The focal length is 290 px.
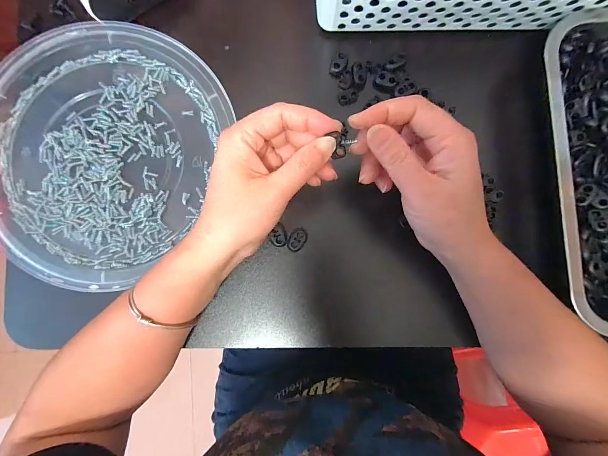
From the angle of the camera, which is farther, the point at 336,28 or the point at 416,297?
the point at 416,297

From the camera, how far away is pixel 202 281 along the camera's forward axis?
0.666ft

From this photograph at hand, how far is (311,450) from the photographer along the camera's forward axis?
0.655ft

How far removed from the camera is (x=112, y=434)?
245 mm

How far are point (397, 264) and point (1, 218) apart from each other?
15.40 inches

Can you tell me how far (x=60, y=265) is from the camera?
26.0 cm

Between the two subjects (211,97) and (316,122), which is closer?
(316,122)

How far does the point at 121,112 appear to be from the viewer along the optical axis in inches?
10.91

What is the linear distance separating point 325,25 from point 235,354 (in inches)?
16.56

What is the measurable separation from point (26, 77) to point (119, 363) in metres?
0.277

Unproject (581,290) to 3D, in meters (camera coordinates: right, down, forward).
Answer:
(0.219, 0.050, 0.234)

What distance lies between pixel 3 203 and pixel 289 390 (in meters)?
0.348

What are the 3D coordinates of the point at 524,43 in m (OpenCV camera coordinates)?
(0.198, -0.165, 0.274)

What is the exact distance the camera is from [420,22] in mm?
275

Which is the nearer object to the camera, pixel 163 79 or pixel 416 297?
pixel 163 79

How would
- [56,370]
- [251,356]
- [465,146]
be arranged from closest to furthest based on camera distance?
[465,146]
[56,370]
[251,356]

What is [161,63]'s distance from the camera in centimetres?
28.3

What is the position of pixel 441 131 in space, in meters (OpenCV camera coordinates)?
(0.086, -0.060, 0.188)

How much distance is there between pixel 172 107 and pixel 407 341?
0.344 m

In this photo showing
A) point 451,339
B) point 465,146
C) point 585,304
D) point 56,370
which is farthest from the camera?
point 451,339

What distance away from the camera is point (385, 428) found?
21.6 centimetres

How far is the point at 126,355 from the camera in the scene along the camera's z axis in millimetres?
222

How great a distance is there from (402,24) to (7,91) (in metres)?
0.369
